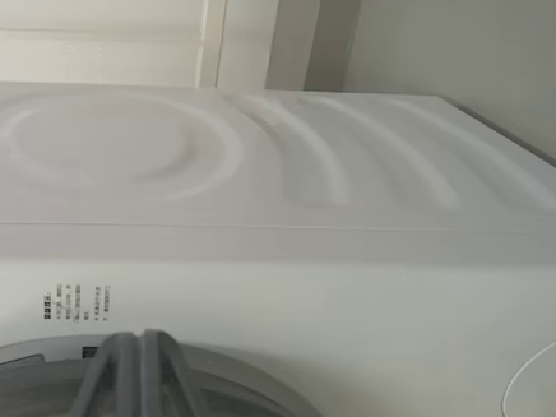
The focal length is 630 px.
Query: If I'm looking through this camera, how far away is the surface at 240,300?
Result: I'd estimate 414 millimeters.
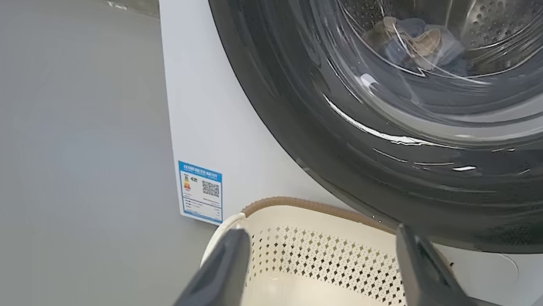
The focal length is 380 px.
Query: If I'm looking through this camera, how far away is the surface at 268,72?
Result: I'd estimate 388 millimeters.
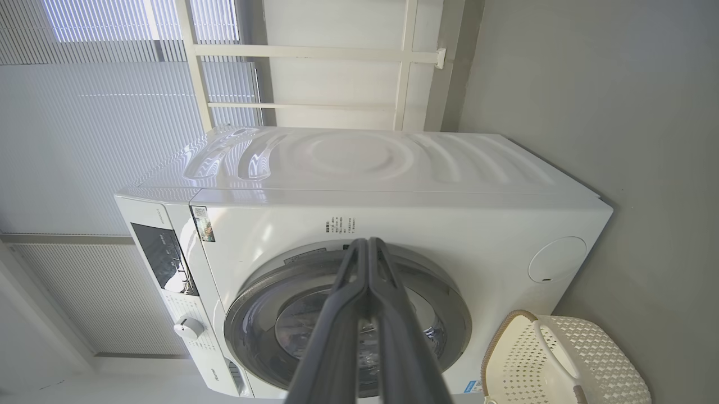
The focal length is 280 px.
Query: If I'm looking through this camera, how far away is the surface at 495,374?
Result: I'd estimate 590 millimeters.
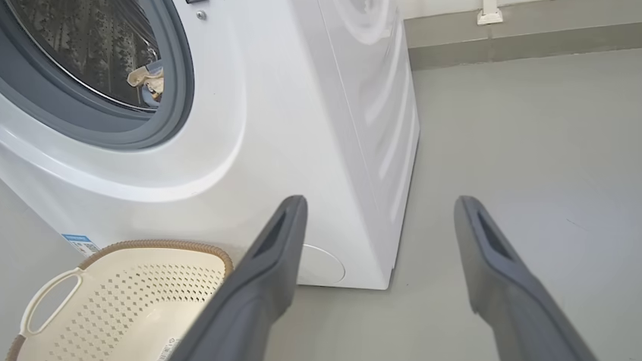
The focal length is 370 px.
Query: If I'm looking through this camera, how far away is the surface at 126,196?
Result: I'd estimate 547 millimeters.
